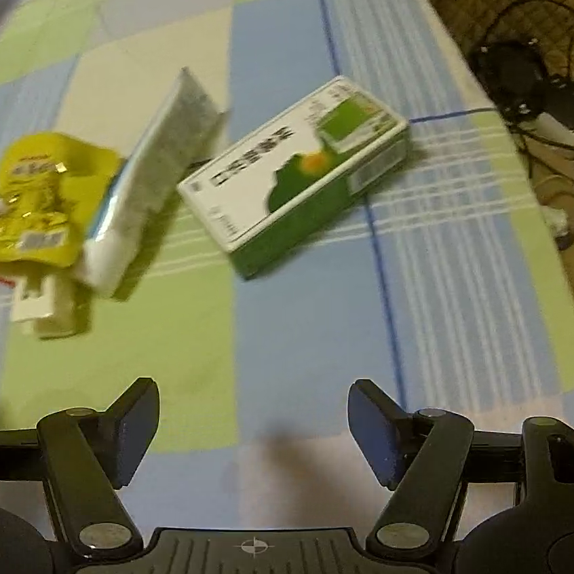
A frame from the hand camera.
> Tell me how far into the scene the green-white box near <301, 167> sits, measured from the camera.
0.247 m
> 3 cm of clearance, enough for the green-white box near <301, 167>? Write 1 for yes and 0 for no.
0
